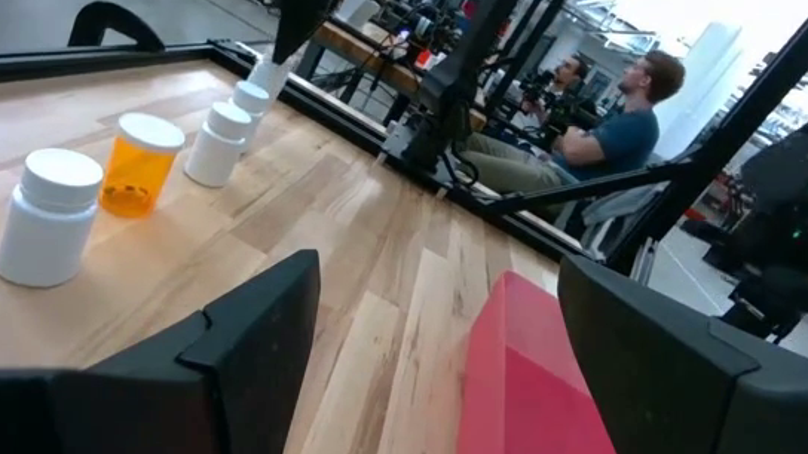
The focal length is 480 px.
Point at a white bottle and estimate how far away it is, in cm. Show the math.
Pixel: (51, 215)
Endpoints: (33, 287), (67, 151)
Apparent span = √((67 - 33)² + (287 - 151)²) = 140 px
Physical span ≈ 7.9 cm
Depth = focal length × physical span / apparent span = 480 × 7.9 / 140 = 27.1 cm
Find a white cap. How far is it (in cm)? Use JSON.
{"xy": [150, 132], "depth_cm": 33.8}
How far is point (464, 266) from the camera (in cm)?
58.3
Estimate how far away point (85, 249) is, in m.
0.306
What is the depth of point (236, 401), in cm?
6.5
